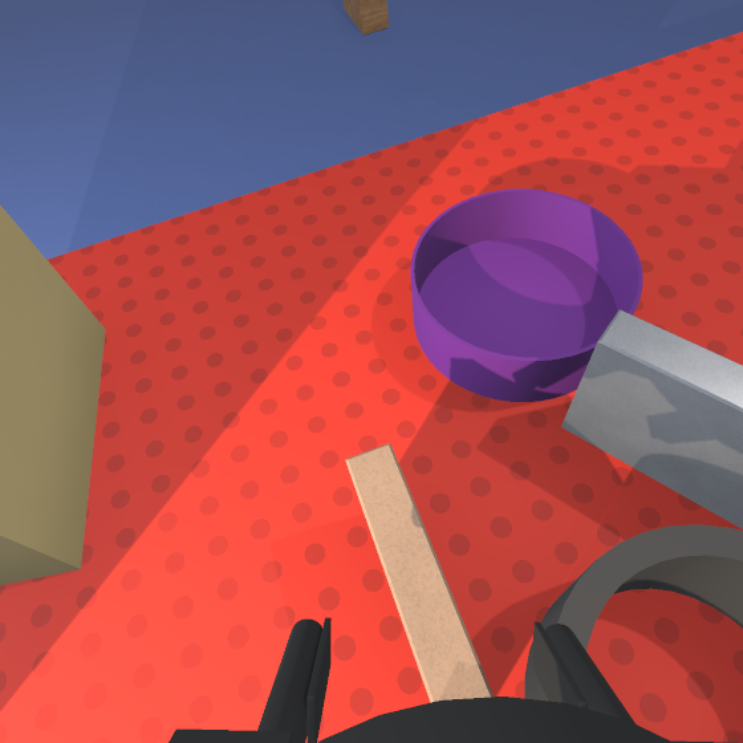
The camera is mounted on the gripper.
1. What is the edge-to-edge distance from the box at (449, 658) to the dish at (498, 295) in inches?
2.3 inches
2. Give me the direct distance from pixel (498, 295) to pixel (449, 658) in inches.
6.8 inches
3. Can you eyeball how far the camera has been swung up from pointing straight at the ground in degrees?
32°
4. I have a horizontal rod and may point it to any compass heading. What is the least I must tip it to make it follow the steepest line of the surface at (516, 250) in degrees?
0°
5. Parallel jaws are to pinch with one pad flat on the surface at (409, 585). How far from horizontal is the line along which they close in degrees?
90°
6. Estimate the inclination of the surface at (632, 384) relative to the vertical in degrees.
0°
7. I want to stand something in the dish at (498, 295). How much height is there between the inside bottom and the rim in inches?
1.2 inches
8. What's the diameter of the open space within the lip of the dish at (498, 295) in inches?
3.6 inches
